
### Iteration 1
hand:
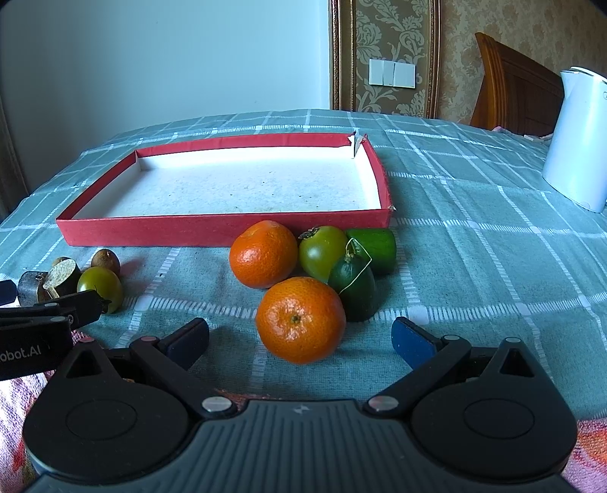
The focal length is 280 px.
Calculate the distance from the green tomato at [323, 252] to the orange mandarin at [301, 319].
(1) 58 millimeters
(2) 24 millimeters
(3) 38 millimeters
1

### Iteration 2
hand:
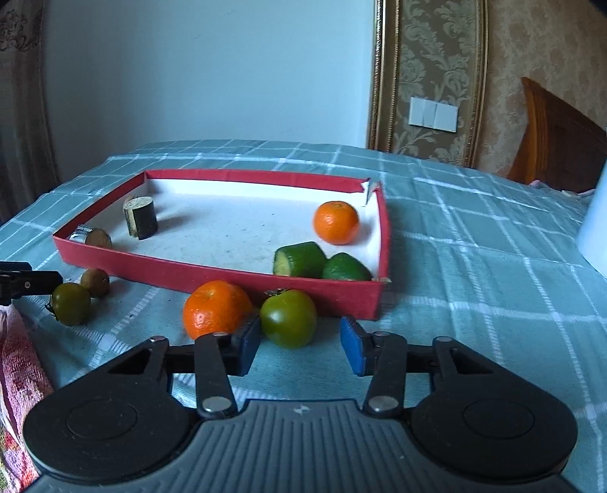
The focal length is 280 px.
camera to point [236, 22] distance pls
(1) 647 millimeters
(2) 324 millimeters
1
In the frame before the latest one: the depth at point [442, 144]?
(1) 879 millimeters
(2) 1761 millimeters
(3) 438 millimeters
3
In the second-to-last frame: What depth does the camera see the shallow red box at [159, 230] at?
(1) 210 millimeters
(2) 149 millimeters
1
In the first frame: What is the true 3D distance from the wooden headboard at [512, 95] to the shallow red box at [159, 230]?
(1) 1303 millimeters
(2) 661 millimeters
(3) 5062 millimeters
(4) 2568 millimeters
1
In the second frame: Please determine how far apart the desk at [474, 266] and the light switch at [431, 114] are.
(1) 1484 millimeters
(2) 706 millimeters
2
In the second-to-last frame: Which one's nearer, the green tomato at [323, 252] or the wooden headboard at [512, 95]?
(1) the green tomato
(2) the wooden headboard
1
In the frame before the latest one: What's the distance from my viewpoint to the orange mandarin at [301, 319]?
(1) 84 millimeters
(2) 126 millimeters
2
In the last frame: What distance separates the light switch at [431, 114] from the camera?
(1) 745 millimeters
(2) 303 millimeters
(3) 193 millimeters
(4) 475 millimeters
1
